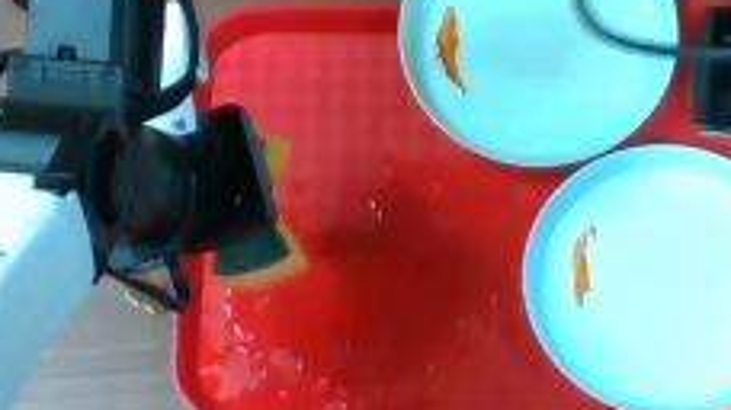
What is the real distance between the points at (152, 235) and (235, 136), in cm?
7.3
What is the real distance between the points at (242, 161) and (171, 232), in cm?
5.3
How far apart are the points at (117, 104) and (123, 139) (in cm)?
4.4
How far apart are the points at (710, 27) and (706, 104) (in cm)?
4.2
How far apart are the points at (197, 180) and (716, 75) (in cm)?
28.1
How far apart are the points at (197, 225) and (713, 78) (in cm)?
28.5
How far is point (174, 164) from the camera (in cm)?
70.2
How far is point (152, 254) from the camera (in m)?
0.757
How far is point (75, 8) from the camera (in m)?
0.629
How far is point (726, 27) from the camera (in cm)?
78.8
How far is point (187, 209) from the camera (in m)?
0.719
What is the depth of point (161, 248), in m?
0.756
